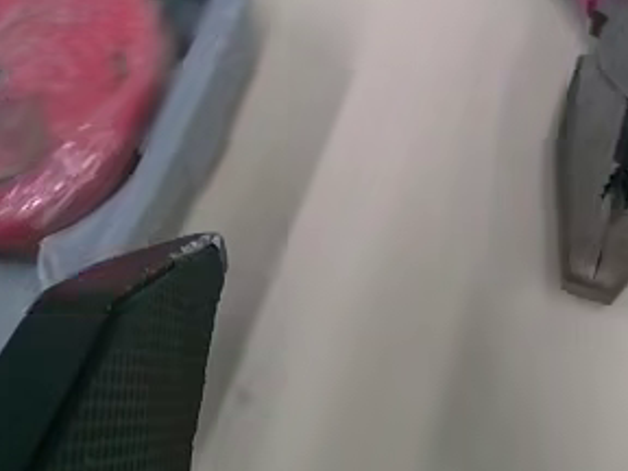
Relative to the camera, the spot at pixel column 548, row 101 sits at a depth of 15.6 cm.
Looking at the spot at pixel column 64, row 284 and the spot at pixel column 168, row 201, the camera sits closer to the spot at pixel column 64, row 284.
The estimated depth of the spot at pixel column 404, row 354 from the camera is 14.7 cm.
Seen from the camera, the spot at pixel column 286, row 251 lies at a depth of 15.5 cm.
Seen from the camera, the spot at pixel column 177, row 88 lies at a depth of 14.8 cm.
